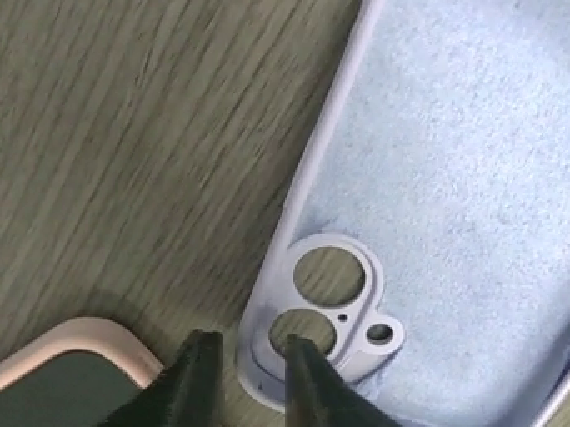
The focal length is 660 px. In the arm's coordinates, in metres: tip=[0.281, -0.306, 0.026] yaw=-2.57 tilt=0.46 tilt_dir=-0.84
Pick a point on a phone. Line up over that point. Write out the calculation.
Phone: at (22, 411)
Where the gripper would land: (256, 320)
Gap right in the image ≈ -0.057 m
Gap up in the image ≈ -0.022 m
Image right, in the arm's axes = (cos(yaw), sin(yaw)) = (cos(-2.57), sin(-2.57)) = (-0.841, -0.541)
Image up, in the arm's axes = (-sin(yaw), cos(yaw)) = (0.541, -0.841)
Move = gap right × image right + gap up × image up = -0.057 × (-0.841, -0.541) + (-0.022) × (0.541, -0.841) = (0.036, 0.049) m
New position = tip + move = (0.281, -0.306) + (0.036, 0.049) = (0.317, -0.257) m
Length of the move = √(0.036² + 0.049²) = 0.061 m
Lined up before the move (within 0.02 m)? 0.061 ≥ 0.02, so no
